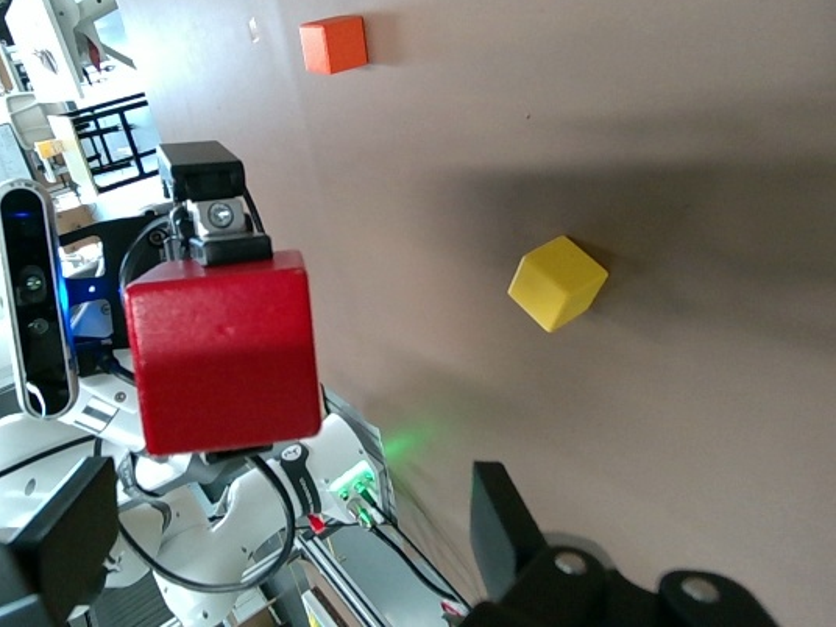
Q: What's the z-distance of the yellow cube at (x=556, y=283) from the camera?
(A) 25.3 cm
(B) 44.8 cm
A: B
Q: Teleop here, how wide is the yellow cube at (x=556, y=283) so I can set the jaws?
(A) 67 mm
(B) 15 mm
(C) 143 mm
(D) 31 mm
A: A
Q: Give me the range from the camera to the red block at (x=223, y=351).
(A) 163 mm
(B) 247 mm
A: A
